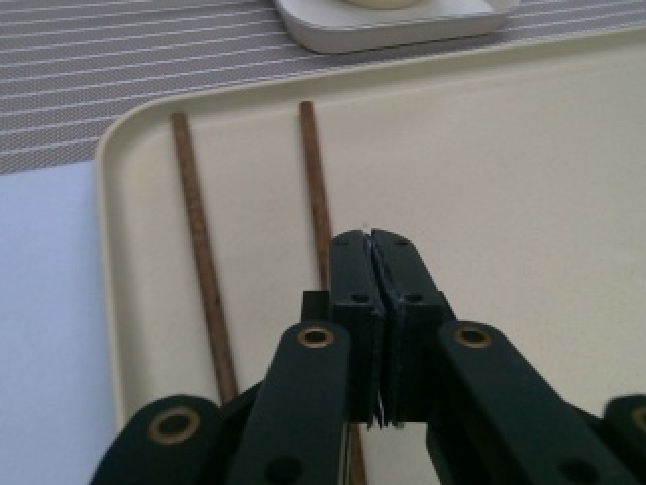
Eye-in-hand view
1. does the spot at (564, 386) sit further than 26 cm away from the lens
no
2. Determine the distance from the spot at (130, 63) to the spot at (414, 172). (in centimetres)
approximately 15.7 cm
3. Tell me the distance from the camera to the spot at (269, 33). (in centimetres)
approximately 24.9 cm
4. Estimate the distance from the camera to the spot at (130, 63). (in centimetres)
approximately 22.5 cm
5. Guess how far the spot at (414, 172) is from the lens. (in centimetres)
approximately 19.4 cm
